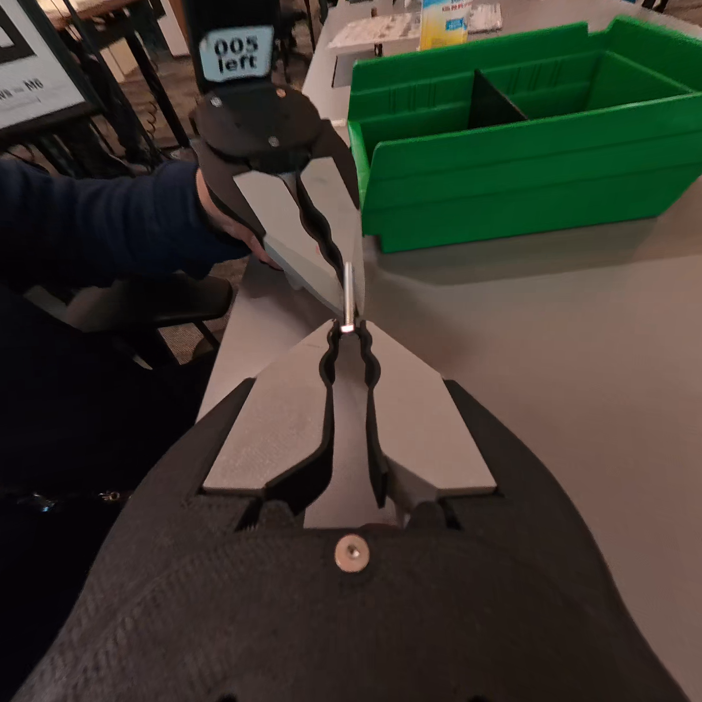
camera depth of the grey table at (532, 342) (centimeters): 22.1
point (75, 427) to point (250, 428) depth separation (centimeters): 16.8
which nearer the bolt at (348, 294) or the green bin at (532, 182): bolt
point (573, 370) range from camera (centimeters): 20.4
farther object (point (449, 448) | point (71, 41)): point (71, 41)
